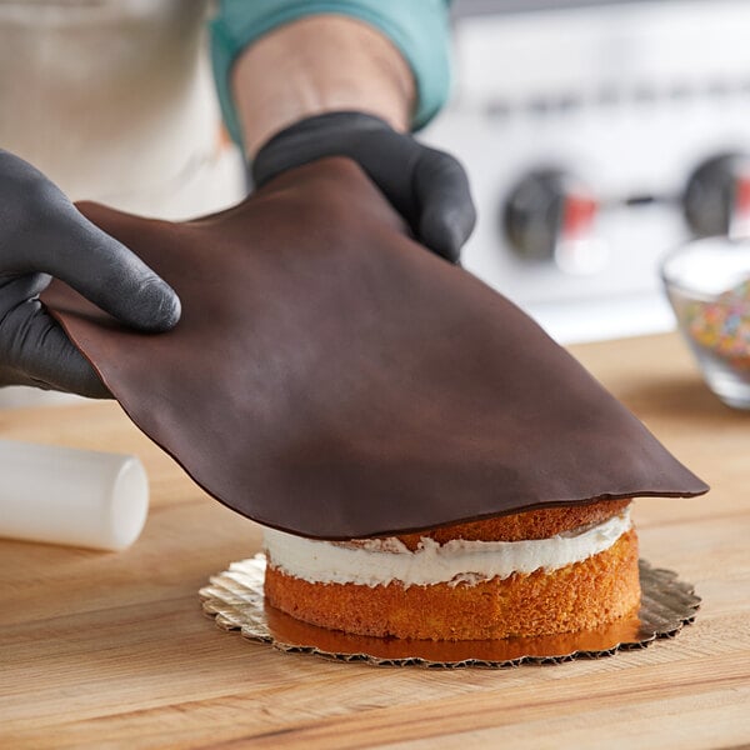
Query: Can you tell if the cake located at 466,575 is more than 0.4 m away from the camera?
Result: Yes
Query: Does point 429,273 sit beyond the 2 m mark from the camera?
Result: No
Query: Camera distance of the black nitrile glove located at 388,168? A rough figure will do.
Result: 1.07 m
Query: Range to the white frosting layer located at 434,558? A rough figure will do.
Result: 0.88 m
Query: From where the camera stands, is point 568,528 or point 151,188 closer?
Result: Point 568,528
Query: How far from the gold cake board located at 384,651 is the cake located at 466,575? A rough figure will do.
Result: 0.04 m
Query: What's the camera depth reading for point 79,290? A rough figure will do.
Result: 0.88 m
